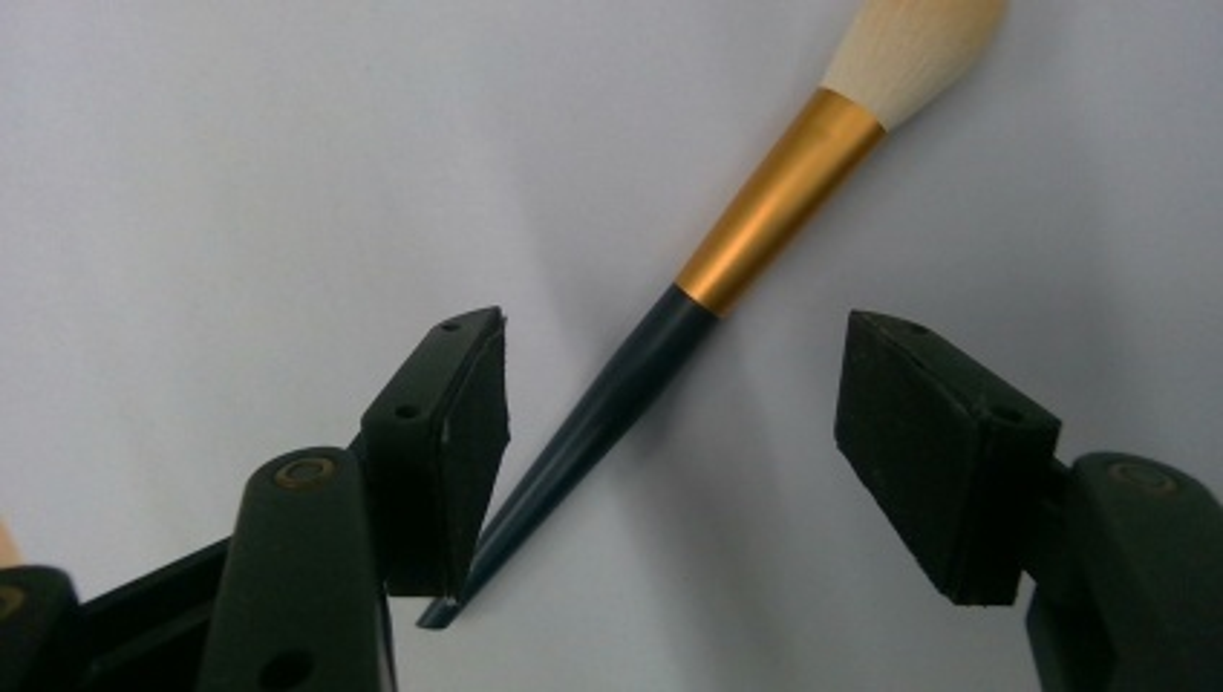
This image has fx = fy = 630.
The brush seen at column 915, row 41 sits 106 millimetres from the camera.
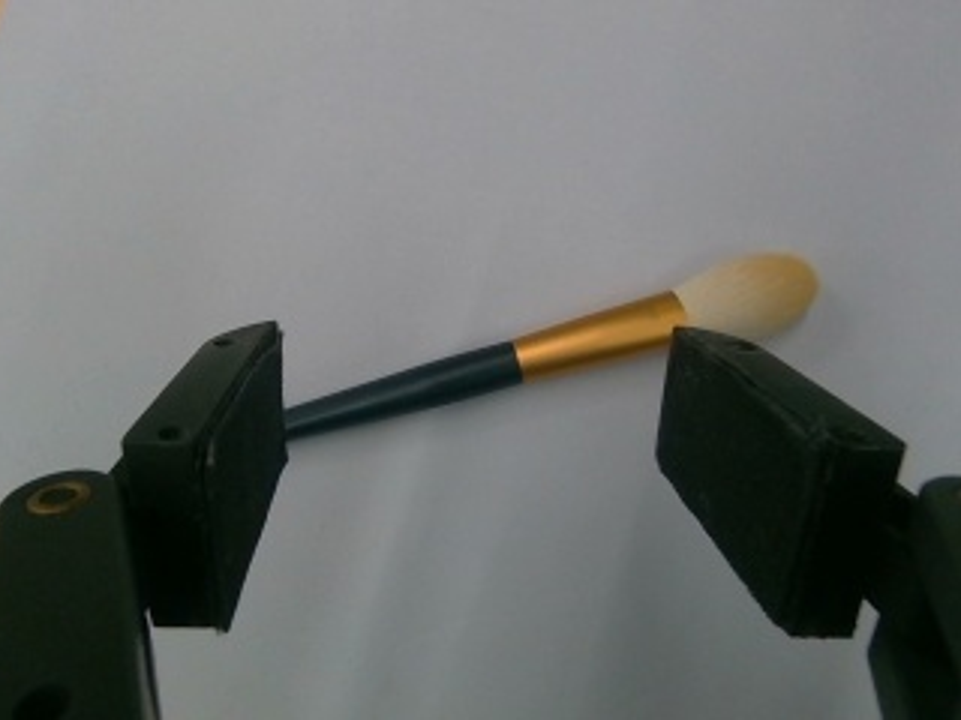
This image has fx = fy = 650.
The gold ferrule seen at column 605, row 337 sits 176 millimetres from the camera.
